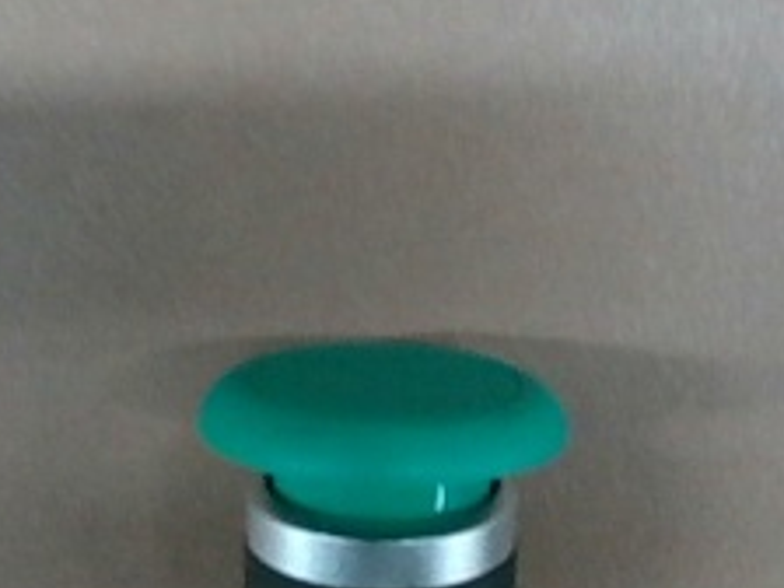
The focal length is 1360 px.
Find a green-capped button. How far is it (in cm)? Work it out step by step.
Location: (390, 439)
Edges: (204, 437), (565, 437)
Span in the image = 565 − 204 = 361 px
True span ≈ 3.8 cm
Depth = focal length × true span / span in the image = 1360 × 3.8 / 361 = 14.3 cm
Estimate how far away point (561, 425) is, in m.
0.145
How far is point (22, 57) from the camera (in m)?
0.161
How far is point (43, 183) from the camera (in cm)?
16.4
